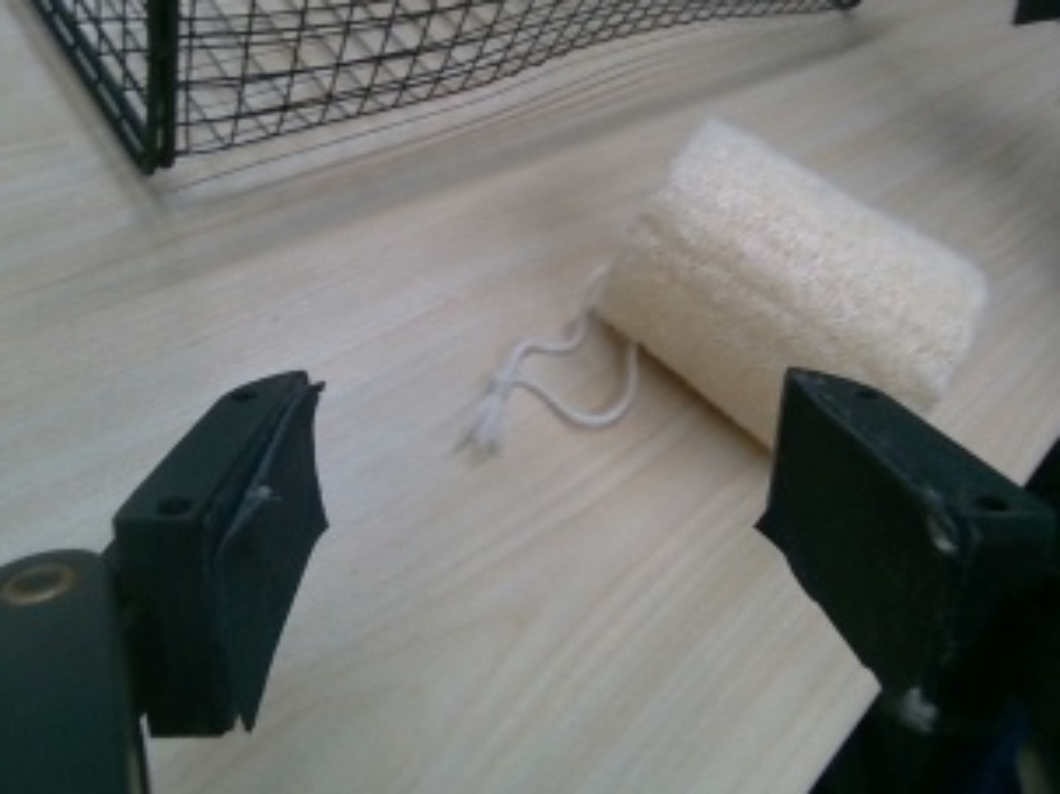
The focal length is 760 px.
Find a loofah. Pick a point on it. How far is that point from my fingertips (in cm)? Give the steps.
Where the fingertips would meet: pixel (537, 425), depth ≈ 11.4 cm
Loofah: pixel (788, 278), depth ≈ 17.3 cm
Forward = object depth − fingertip depth = 17.3 − 11.4 = 5.9 cm
Right of the fingertips ≈ 6.3 cm
Down from the fingertips ≈ -3.0 cm
Distance = √(forward² + right² + down²) = √(5.9² + 6.3² + (-3.0)²) = 9.1 cm
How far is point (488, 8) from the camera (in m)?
0.280
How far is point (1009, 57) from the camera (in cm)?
42.5
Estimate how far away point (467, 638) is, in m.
0.164
